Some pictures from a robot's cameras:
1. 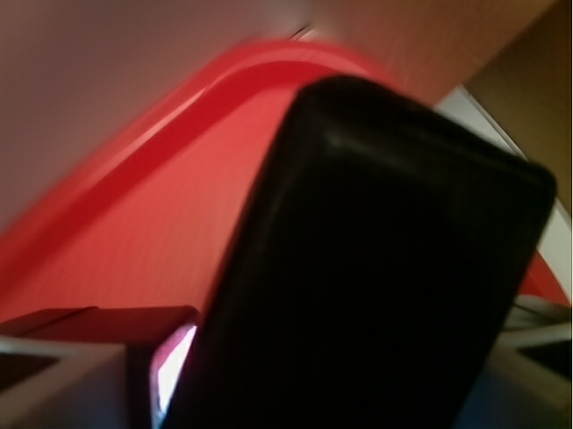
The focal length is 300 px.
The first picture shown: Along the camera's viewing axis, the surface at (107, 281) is 14 cm out.
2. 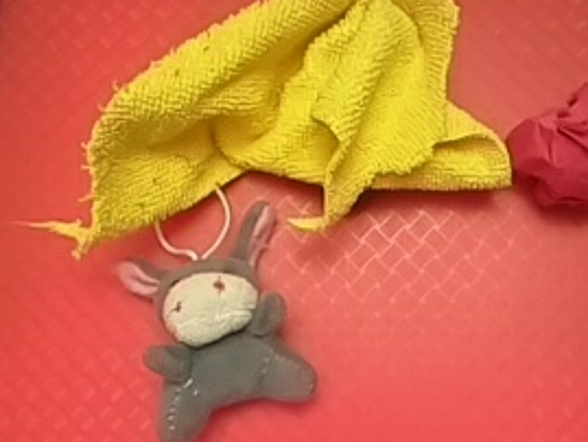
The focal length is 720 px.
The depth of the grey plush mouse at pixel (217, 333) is 27 cm.
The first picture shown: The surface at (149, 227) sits 14 cm from the camera.
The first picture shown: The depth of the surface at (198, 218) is 14 cm.
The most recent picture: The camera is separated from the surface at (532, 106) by 30 cm.
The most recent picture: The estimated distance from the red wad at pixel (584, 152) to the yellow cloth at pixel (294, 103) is 11 cm.
